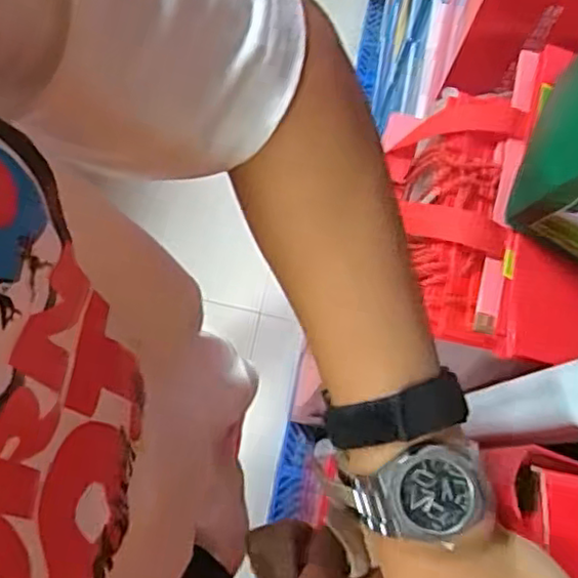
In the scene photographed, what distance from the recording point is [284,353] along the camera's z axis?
4.988ft

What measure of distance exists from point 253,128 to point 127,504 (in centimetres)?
19.4

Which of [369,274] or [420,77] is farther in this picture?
[420,77]

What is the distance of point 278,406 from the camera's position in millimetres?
1495

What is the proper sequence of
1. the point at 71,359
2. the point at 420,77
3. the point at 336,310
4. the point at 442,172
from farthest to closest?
the point at 420,77, the point at 442,172, the point at 336,310, the point at 71,359

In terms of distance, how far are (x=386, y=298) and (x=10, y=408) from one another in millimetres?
169

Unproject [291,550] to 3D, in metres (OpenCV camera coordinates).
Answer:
(0.000, 0.195, 0.518)

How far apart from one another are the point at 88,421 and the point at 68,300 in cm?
6.2

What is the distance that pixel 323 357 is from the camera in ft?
1.06

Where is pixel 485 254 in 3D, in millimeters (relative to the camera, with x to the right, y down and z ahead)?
(164, -31, 564)

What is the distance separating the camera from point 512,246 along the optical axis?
0.57 meters

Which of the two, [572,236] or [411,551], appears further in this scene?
[572,236]

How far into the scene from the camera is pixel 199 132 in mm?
266

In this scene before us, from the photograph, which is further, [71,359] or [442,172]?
[442,172]

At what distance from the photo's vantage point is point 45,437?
26.5 centimetres

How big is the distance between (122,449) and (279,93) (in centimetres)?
18.4

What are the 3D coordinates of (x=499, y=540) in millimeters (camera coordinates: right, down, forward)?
(94, 112, 316)

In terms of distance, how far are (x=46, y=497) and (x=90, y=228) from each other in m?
0.12

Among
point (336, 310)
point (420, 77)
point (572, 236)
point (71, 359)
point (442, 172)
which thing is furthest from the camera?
point (420, 77)

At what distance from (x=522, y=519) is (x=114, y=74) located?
0.28 meters

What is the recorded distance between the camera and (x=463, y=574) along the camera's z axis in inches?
12.03

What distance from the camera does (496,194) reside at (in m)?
0.59

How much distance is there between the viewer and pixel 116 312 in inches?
12.99
